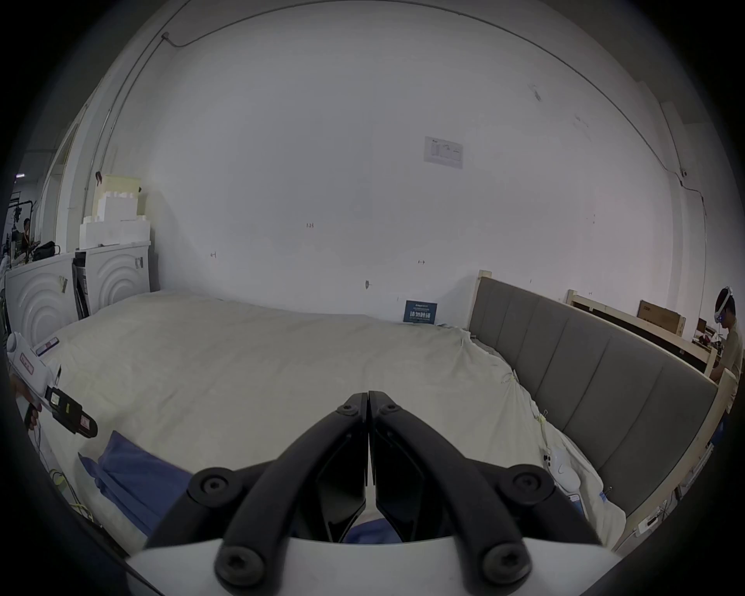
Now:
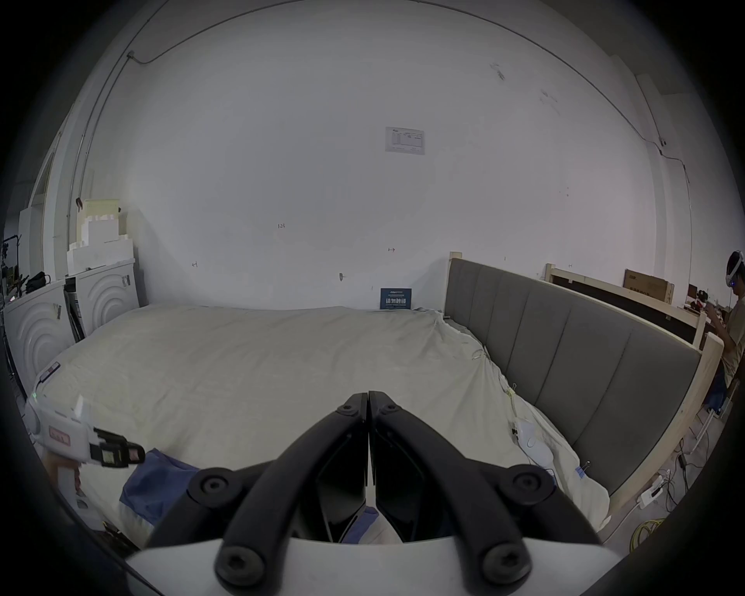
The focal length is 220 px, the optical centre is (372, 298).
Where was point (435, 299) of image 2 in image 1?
[460, 316]
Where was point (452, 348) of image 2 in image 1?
[481, 370]
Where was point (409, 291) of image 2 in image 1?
[434, 306]
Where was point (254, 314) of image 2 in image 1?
[273, 314]
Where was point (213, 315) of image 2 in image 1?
[228, 310]
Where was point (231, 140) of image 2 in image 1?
[264, 131]
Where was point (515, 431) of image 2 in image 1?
[547, 457]
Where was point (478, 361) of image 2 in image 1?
[508, 384]
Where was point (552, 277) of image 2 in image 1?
[573, 304]
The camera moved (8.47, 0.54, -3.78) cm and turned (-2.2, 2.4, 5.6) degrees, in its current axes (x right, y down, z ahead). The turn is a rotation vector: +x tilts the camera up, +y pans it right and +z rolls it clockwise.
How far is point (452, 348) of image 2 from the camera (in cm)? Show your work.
Same point in image 1: (481, 370)
Lens distortion: too large to triangulate
Depth ≈ 73.9 cm
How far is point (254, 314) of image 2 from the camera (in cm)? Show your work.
Same point in image 1: (273, 314)
Lens distortion: too large to triangulate
Depth ≈ 102.9 cm
